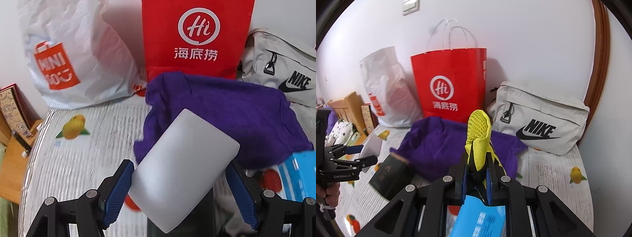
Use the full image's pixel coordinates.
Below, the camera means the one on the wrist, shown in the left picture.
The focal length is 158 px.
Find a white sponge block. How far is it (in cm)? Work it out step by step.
Location: (185, 169)
Endpoints: (153, 145), (207, 193)
Apparent size = sqrt((207 - 153)**2 + (193 - 145)**2) = 72 px
Physical size ~ 5.1 cm
Depth = focal length * physical size / apparent size = 158 * 5.1 / 72 = 11.2 cm
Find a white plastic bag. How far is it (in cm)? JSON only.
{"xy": [67, 45], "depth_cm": 17.7}
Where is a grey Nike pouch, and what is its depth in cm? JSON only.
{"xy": [285, 74], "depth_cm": 34.4}
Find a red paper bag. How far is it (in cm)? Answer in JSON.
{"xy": [198, 28], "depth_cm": 27.5}
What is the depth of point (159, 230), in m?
0.140
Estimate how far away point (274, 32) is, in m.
0.313
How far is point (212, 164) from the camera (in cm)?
10.5
